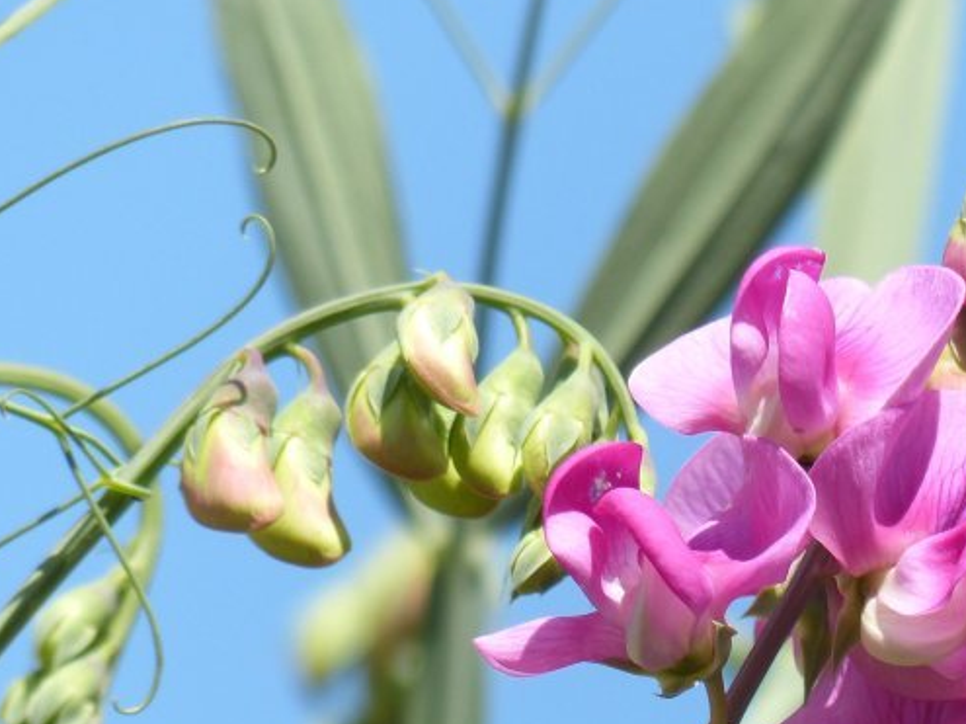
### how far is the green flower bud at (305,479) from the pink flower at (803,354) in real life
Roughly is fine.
4 centimetres.

